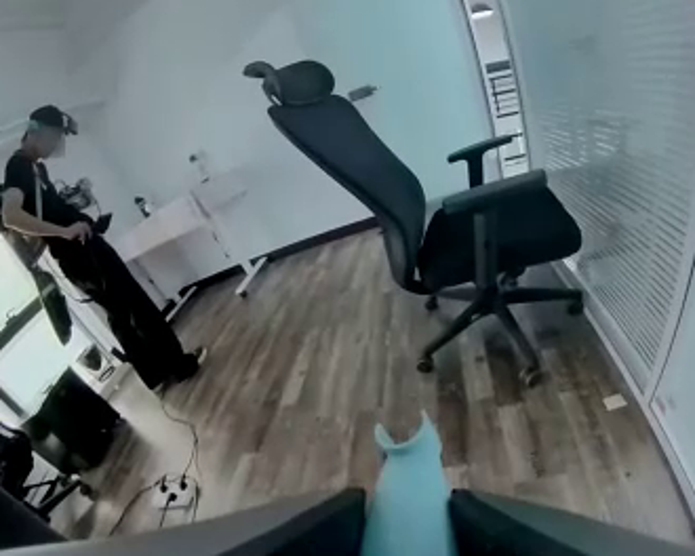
### Locate an office chair and estimate the distance from the camera (feet).
<460, 243>, 3 feet

